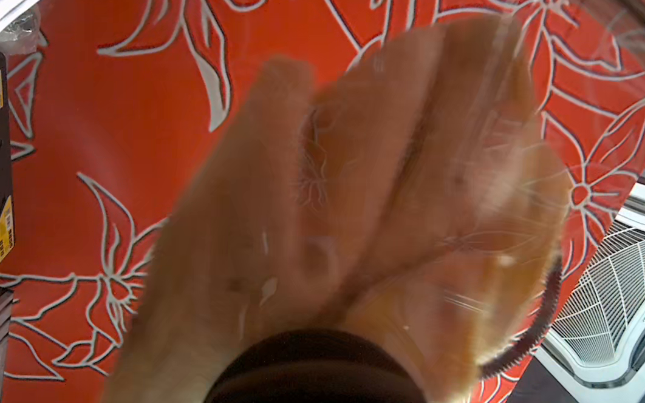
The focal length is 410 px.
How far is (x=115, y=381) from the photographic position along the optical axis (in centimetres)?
11.0

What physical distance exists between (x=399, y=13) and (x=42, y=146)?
1.746 ft

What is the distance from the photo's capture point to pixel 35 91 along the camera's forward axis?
1.843 ft

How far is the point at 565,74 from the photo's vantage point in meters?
0.646

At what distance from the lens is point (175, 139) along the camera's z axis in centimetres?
59.8

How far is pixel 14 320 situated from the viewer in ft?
2.096

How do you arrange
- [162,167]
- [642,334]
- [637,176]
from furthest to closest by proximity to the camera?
[642,334] → [637,176] → [162,167]

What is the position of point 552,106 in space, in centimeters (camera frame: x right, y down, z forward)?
(35.9, -13.5, 65.7)

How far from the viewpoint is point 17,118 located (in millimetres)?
566

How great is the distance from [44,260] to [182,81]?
0.342 m

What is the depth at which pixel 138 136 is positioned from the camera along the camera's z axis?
0.591 meters

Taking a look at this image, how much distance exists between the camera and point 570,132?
0.673 m

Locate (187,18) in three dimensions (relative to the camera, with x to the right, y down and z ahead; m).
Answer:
(-0.180, -0.225, 0.560)

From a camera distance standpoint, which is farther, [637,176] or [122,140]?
[637,176]

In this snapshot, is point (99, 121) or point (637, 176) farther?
point (637, 176)

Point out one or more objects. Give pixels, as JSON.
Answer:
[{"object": "glass pot lid", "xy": [78, 151]}, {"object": "cloth", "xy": [355, 189]}]

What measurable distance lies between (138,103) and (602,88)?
0.696 meters

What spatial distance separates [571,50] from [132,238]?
718mm
